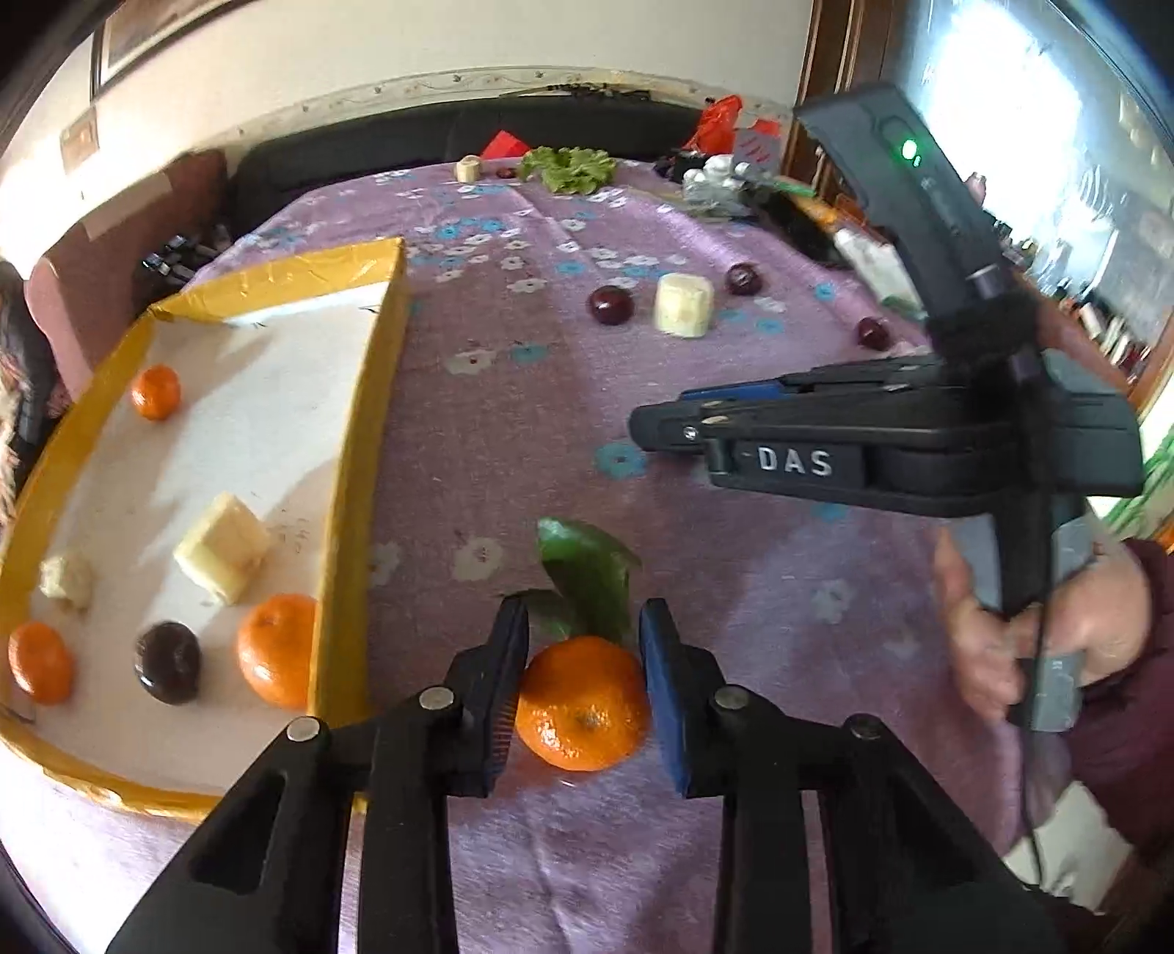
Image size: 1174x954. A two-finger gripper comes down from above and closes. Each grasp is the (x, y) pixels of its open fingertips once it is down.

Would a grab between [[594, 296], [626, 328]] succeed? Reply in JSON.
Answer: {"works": true}

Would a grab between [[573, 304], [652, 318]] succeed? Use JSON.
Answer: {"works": false, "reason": "blocked"}

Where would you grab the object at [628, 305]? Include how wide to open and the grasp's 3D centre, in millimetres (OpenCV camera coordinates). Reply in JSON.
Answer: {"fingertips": [[592, 286], [653, 337]], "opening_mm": 69, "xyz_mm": [22, -113, 261]}

